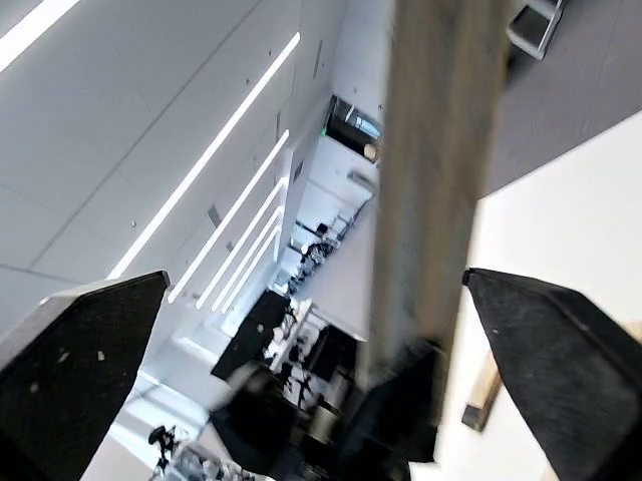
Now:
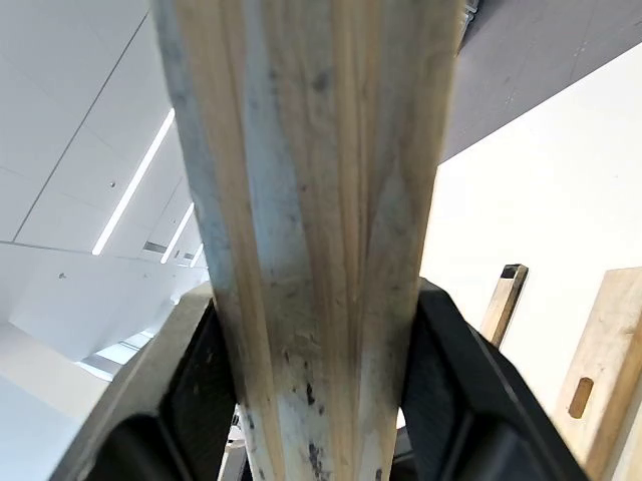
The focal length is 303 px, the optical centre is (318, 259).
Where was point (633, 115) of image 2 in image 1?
[625, 179]
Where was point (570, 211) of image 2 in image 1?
[567, 268]
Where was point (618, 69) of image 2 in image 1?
[609, 137]
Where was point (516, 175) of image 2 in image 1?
[514, 232]
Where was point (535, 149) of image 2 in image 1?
[532, 209]
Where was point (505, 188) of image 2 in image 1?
[504, 244]
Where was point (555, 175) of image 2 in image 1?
[552, 233]
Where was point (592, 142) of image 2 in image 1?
[586, 203]
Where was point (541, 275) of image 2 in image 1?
hidden
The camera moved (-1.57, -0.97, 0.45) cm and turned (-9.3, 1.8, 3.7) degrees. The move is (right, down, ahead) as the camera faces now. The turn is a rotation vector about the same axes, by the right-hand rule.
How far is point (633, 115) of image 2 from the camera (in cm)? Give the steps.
In image 1: (625, 179)
Lens distortion: too large to triangulate
Depth by eye ≈ 30.7 cm
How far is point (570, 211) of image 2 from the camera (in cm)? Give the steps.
In image 1: (567, 268)
Lens distortion: small
Without the rotation = (567, 268) rotated by (9.3, -1.8, -3.7) degrees = (553, 203)
Disparity in x = 553 - 570 = -17 px
Pixels from centre = 553 - 318 = 235 px
Depth = (focal length · move right - pixels from centre · move ahead) / disparity = (303 · (-1.57) - 235 · 0.45) / (-17) = (-475.71 - 105.75) / (-17) = -581.46 / (-17) = 34.2 cm
